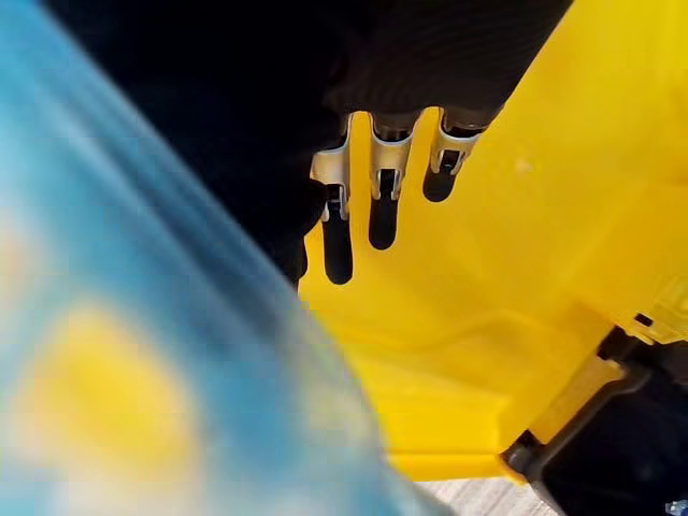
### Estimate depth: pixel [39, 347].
2.5 in.

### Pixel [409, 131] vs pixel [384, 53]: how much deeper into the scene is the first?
2.3 in.

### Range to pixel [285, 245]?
2.4 in.

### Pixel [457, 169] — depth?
5.1 in.

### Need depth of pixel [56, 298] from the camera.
2.4 in.

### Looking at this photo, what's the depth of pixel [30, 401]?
2.6 in.

